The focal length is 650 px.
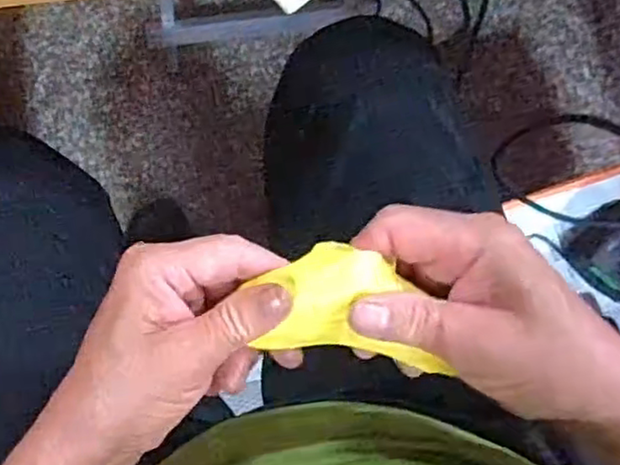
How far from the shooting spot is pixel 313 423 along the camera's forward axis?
1.207 feet

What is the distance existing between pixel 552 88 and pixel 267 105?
377 mm

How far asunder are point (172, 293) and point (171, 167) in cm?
59.2

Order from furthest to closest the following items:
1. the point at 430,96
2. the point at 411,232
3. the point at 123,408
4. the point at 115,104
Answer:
the point at 430,96
the point at 115,104
the point at 411,232
the point at 123,408

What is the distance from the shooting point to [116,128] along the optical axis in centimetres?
82.4

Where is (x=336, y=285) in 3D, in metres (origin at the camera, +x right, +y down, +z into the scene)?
(0.009, 0.022, 0.284)

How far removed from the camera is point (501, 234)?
27.9 cm

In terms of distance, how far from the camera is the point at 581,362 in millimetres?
275

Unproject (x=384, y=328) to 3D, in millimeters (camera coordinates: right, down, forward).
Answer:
(27, 38, 273)

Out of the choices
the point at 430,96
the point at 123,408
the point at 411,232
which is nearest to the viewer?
the point at 123,408

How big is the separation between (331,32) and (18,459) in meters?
0.72

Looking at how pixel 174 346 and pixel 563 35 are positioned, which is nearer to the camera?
pixel 174 346

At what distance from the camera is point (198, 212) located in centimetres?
84.8

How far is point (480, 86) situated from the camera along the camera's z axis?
0.92 m

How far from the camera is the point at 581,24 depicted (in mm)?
947

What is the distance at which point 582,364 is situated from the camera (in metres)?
0.28

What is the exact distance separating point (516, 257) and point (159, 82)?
0.66 meters

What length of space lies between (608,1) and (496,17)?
0.480 feet

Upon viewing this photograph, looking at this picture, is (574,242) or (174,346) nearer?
(174,346)

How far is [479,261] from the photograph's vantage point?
278 mm

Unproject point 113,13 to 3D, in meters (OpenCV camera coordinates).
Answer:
(-0.265, -0.297, 0.827)

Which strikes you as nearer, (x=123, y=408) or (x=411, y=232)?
(x=123, y=408)

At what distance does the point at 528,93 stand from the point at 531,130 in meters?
0.05
